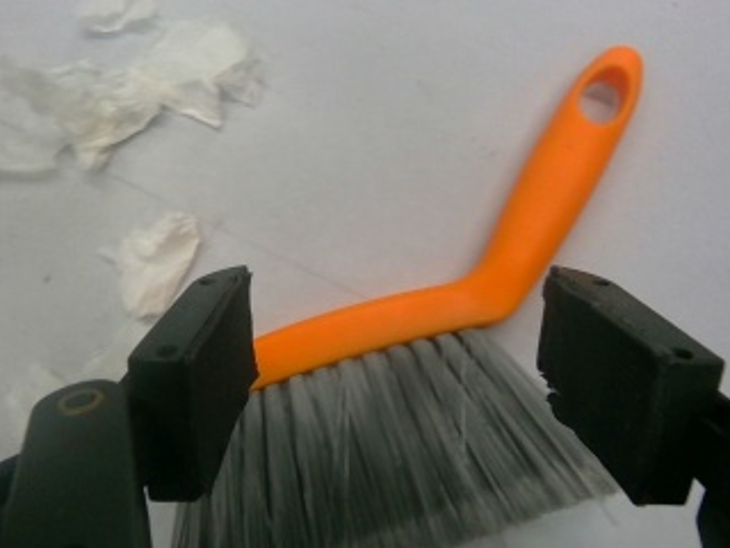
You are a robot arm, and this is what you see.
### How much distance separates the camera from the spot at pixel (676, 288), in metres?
0.17

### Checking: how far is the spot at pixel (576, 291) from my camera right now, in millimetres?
90

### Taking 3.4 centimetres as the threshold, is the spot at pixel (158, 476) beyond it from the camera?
Yep.

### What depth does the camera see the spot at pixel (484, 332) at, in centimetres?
17

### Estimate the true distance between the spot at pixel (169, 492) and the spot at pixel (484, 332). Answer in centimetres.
12

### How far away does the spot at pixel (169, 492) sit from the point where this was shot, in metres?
0.07

